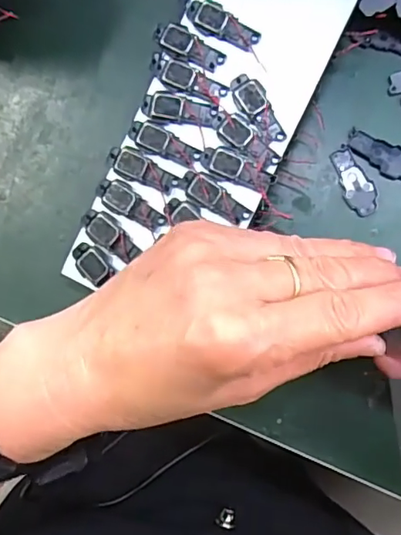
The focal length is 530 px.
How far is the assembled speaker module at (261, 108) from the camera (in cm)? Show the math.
Opposite edges: (241, 74), (272, 141)
Real span ≈ 3.9 cm
Span in the image = √((272 − 241)² + (141 − 74)²) = 74 px
Depth = focal length × real span / span in the image = 530 × 3.9 / 74 = 27.9 cm
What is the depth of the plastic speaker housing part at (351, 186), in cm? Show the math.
Opposite edges: (331, 153), (373, 212)
Real span ≈ 3.9 cm
Span in the image = √((373 − 331)² + (212 − 153)²) = 72 px
Depth = focal length × real span / span in the image = 530 × 3.9 / 72 = 28.7 cm
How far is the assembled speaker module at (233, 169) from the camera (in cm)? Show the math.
Opposite edges: (203, 153), (270, 184)
Real span ≈ 3.9 cm
Span in the image = √((270 − 203)² + (184 − 153)²) = 74 px
Depth = focal length × real span / span in the image = 530 × 3.9 / 74 = 27.9 cm
